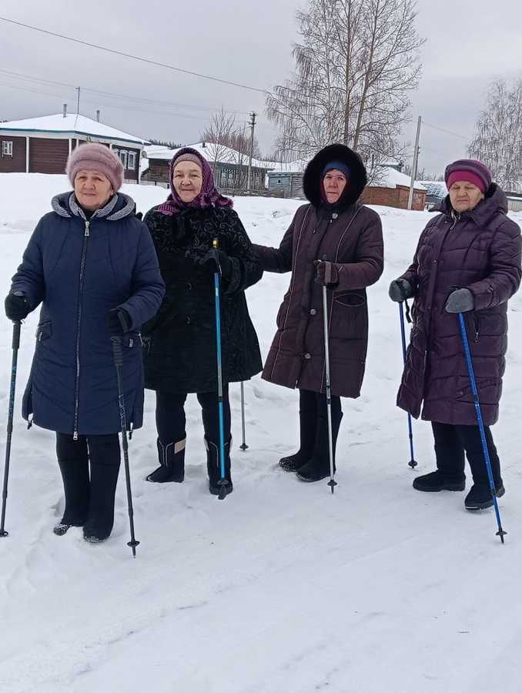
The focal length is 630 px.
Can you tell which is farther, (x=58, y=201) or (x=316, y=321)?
(x=316, y=321)

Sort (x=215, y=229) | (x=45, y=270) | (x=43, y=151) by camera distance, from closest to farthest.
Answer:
(x=45, y=270) → (x=215, y=229) → (x=43, y=151)

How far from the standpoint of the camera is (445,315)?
3668 mm

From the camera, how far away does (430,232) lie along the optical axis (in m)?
3.82

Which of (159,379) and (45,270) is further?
(159,379)

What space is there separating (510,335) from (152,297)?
621 cm

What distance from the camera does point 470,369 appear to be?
11.4 ft

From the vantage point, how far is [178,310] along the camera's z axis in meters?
3.58

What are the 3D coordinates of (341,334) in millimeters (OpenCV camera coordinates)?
(490, -73, 3867)

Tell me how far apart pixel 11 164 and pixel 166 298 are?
109 ft

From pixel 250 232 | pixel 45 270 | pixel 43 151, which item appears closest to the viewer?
pixel 45 270

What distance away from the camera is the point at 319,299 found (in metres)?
3.94

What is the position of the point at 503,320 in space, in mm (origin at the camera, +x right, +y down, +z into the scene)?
(1384, -147, 3617)

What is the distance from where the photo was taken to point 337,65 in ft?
67.3

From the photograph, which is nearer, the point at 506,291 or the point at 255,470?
the point at 506,291

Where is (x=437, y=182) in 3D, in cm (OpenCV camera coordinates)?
(1760, -1637, 6322)

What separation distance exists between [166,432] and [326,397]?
995 millimetres

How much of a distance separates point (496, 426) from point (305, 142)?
58.4 feet

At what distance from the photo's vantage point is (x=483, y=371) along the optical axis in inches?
141

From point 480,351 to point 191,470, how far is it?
1.91m

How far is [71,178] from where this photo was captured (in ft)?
9.73

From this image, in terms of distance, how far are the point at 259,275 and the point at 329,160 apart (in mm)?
839

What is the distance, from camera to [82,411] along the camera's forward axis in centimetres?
295
